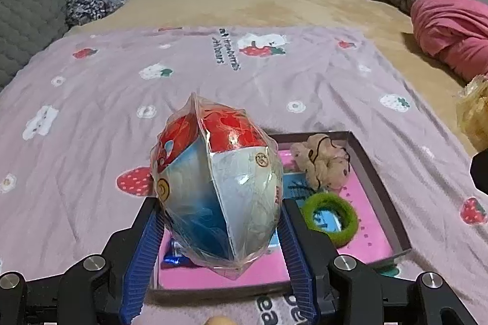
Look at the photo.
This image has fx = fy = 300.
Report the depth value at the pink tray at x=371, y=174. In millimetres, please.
398 mm
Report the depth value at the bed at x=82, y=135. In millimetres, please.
475 mm
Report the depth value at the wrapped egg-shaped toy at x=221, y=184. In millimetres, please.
97 mm
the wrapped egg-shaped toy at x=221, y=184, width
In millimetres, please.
52 mm
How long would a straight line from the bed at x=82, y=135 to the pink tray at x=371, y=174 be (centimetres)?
46.7 cm
